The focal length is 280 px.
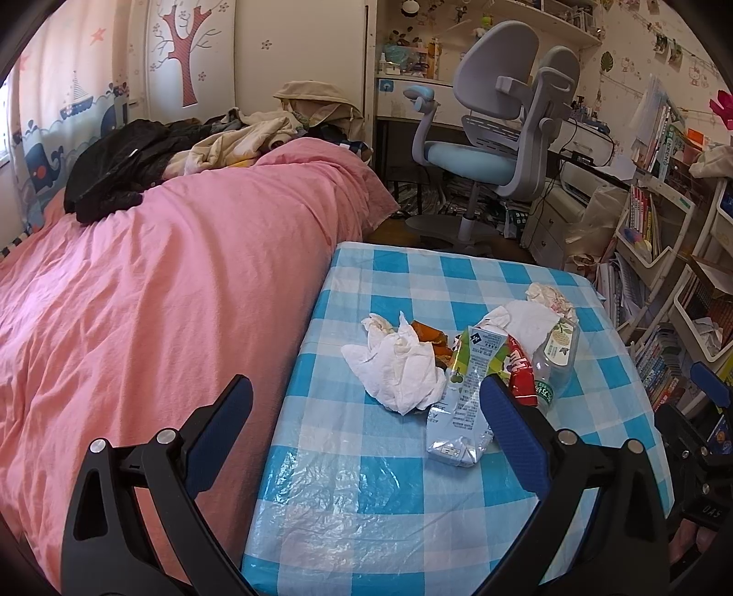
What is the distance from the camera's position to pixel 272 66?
2.857 ft

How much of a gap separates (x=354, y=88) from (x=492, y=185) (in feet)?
2.32

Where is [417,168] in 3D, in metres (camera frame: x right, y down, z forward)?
(0.320, -0.788, 1.563)

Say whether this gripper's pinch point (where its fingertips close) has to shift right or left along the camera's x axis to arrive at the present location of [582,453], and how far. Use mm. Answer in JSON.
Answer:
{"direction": "right", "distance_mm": 61}

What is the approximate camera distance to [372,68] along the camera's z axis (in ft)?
2.81

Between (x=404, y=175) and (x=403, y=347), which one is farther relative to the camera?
(x=404, y=175)

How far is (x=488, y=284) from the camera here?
418 mm

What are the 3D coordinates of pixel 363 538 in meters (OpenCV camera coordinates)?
(-0.001, 0.189, 0.162)

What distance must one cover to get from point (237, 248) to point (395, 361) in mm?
267

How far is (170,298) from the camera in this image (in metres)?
0.29

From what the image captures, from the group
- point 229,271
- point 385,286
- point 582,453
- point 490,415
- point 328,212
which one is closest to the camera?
point 582,453

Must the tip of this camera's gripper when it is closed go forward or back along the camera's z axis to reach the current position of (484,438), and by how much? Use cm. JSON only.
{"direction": "forward", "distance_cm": 6.2}

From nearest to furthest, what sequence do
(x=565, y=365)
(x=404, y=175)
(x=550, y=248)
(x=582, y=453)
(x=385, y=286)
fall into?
(x=582, y=453)
(x=565, y=365)
(x=385, y=286)
(x=550, y=248)
(x=404, y=175)

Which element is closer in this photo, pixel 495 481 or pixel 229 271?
pixel 495 481

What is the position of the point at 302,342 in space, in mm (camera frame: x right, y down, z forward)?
(-74, 52, 324)

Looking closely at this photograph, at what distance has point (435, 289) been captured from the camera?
0.40m

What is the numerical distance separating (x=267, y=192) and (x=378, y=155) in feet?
3.15

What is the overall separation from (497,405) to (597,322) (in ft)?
1.41

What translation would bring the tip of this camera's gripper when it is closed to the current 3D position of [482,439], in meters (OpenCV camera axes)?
(0.095, 0.079, 0.061)

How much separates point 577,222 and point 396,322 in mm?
980

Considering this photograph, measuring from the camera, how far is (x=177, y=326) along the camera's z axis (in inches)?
10.02

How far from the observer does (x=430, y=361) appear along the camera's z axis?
243 millimetres

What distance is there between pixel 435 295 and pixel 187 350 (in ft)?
1.06

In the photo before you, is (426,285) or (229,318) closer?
(229,318)

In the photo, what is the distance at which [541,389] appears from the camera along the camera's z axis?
226mm

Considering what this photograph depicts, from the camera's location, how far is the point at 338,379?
0.28m

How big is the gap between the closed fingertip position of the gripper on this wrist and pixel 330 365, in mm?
173
